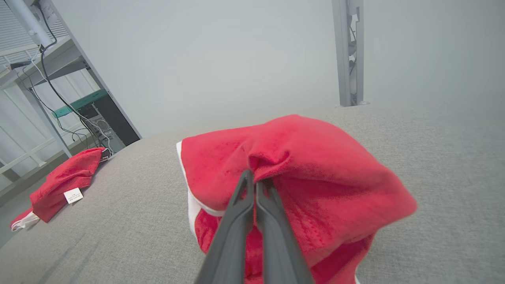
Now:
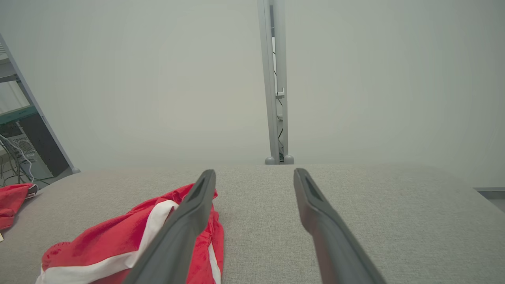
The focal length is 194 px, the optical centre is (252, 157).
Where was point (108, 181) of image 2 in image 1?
[169, 140]
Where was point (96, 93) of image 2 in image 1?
[148, 59]
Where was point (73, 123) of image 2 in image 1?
[134, 94]
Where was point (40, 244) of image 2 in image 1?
[112, 199]
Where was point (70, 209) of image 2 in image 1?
[138, 166]
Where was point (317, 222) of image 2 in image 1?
on the gripper
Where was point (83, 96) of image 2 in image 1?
[137, 64]
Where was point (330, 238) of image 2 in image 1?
on the gripper
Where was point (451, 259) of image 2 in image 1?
out of view
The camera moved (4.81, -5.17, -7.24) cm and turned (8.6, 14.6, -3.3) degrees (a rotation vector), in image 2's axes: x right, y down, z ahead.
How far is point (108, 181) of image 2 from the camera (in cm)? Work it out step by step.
In image 1: (169, 140)
Lens distortion: small
Corrected for the turn = (169, 140) rotated by (-8.6, -14.6, 3.3) degrees = (103, 162)
Shift in y = 162 - 181 = -19 px
Pixels from centre = 162 - 157 = 5 px
Depth = (focal length * move down - pixels from centre * move ahead) / shift = (194 * (-5.17) - 5 * (-7.24)) / (-19) = (-1002.98 - (-36.2)) / (-19) = -966.78 / (-19) = 50.9 cm
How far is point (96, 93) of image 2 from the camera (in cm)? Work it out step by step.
In image 1: (148, 59)
Lens distortion: small
Corrected for the turn = (148, 59) rotated by (-8.6, -14.6, 3.3) degrees = (90, 71)
Shift in y = 71 - 93 = -22 px
Pixels from centre = 71 - 157 = -86 px
Depth = (focal length * move down - pixels from centre * move ahead) / shift = (194 * (-5.17) - (-86) * (-7.24)) / (-22) = (-1002.98 - 622.64) / (-22) = -1625.62 / (-22) = 73.9 cm
